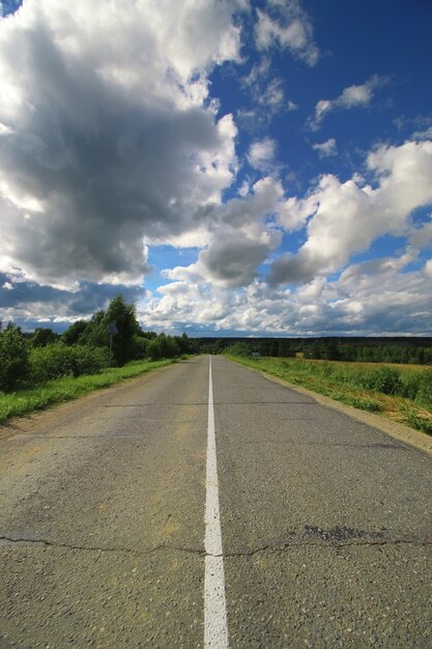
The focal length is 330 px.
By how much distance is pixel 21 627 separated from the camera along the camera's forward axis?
1945 mm

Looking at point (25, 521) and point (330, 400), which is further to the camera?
point (330, 400)

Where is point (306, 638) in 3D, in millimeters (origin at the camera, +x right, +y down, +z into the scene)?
(521, 1811, 1878)

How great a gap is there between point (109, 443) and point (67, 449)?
67 centimetres

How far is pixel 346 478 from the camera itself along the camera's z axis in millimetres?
4191

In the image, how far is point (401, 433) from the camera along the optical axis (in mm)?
6637

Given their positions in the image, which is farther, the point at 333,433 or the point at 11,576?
the point at 333,433

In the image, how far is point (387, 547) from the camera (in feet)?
8.95

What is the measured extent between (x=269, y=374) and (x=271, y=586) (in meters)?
22.0

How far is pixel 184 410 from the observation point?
9055 mm

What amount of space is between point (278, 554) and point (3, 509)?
9.18ft

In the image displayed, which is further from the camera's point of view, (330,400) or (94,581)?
(330,400)

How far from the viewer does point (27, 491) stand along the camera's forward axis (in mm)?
3770

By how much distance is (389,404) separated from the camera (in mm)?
10078

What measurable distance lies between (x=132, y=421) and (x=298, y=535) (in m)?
5.35

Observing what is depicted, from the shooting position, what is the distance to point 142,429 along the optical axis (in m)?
6.75

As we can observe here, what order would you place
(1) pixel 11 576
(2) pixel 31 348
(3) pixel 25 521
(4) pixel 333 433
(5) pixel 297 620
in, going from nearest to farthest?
(5) pixel 297 620, (1) pixel 11 576, (3) pixel 25 521, (4) pixel 333 433, (2) pixel 31 348

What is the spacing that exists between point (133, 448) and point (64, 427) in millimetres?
2317

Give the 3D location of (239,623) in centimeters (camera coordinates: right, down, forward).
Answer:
(15, 183, 199)

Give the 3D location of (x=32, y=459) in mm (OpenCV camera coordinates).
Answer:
(-2757, 2033, 4887)

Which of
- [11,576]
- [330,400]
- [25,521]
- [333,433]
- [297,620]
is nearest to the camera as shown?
[297,620]

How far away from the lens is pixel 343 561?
2.55 m

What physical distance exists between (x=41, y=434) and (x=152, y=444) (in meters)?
2.33
